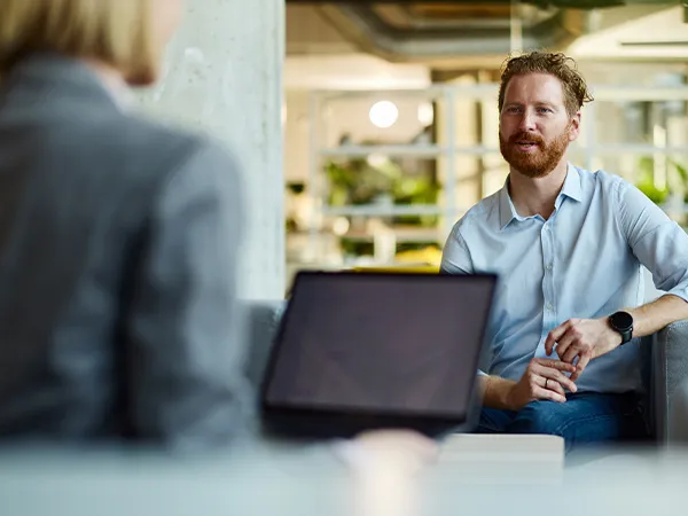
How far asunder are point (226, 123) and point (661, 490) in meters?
5.26

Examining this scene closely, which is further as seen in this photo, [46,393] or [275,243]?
[275,243]

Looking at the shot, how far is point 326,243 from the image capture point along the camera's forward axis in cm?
1964

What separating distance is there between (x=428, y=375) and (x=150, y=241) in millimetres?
705

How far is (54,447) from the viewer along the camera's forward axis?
35.4 inches

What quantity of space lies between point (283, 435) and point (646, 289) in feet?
11.9

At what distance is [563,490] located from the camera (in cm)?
82

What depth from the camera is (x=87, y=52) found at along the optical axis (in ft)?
4.80

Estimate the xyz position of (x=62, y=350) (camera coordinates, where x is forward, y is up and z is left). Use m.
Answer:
(1.31, -0.07, 0.21)

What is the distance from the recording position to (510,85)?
4.68m

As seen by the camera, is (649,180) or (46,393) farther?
(649,180)

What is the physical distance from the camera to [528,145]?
4.54m

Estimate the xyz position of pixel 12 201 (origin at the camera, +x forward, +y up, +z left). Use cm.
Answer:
(135, 4, 25)

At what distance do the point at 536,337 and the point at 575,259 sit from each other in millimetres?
213

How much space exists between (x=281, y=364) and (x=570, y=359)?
1.92 meters

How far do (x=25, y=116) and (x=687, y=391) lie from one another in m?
1.11

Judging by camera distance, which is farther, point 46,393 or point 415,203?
point 415,203

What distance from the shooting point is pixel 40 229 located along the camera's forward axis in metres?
1.33

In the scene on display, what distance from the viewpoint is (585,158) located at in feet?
44.6

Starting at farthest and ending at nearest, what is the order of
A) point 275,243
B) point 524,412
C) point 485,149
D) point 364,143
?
point 364,143
point 485,149
point 275,243
point 524,412

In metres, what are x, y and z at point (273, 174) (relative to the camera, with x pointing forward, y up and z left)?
(6.09, 0.28, 0.24)

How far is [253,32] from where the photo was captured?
6.11m

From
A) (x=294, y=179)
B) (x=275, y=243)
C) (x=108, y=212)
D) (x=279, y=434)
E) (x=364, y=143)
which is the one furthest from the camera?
(x=294, y=179)
